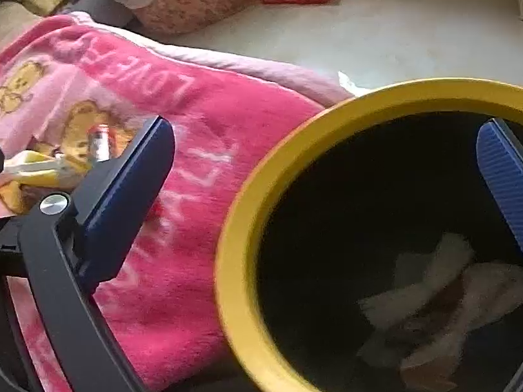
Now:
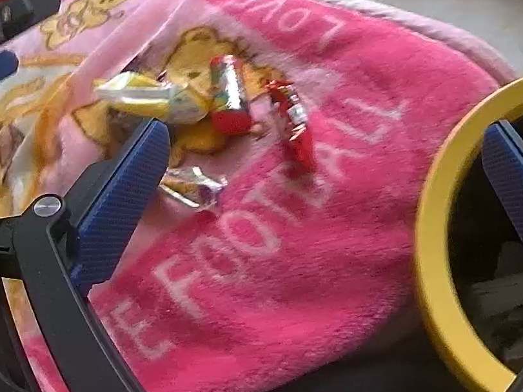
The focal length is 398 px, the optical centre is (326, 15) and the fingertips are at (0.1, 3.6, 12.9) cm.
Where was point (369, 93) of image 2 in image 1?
[207, 141]
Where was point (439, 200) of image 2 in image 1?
[237, 240]
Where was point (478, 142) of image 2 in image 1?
[277, 181]
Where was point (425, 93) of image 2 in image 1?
[252, 135]
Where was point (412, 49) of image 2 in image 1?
[245, 95]
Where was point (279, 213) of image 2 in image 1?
[137, 253]
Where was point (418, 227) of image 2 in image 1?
[218, 266]
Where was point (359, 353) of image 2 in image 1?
[212, 365]
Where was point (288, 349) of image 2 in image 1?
[149, 362]
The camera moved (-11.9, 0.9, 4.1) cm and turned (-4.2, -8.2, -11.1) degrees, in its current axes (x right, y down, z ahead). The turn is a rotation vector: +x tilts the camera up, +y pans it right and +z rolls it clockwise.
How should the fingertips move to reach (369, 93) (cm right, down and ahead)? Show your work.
Same point in image 1: (207, 141)
Lens distortion: too large to triangulate
Depth by eye ≈ 33.8 cm
Right of the camera ≈ 3.7 cm
Down from the camera ≈ 6.8 cm
Offset = (right, down, depth) - fingertips = (3.7, 6.8, 33.8) - (0.1, 3.6, 12.9) = (3.6, 3.2, 20.9) cm
Would the fingertips close on that exact spot? no
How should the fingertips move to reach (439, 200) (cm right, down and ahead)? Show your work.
Same point in image 1: (237, 240)
Lens distortion: too large to triangulate
Depth by eye ≈ 21.3 cm
Right of the camera ≈ 6.8 cm
Down from the camera ≈ 11.1 cm
Offset = (right, down, depth) - fingertips = (6.8, 11.1, 21.3) - (0.1, 3.6, 12.9) = (6.7, 7.5, 8.4) cm
Would the fingertips close on that exact spot? no
